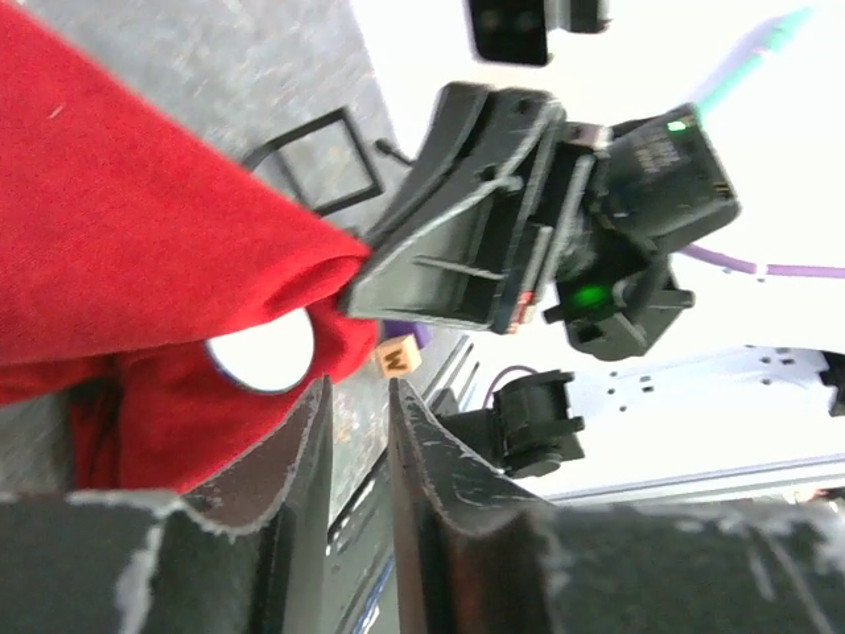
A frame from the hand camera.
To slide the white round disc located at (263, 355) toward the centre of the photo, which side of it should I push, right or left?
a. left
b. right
a
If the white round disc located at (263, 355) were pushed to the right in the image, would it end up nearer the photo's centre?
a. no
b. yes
b
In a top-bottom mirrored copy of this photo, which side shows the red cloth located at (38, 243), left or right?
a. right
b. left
b
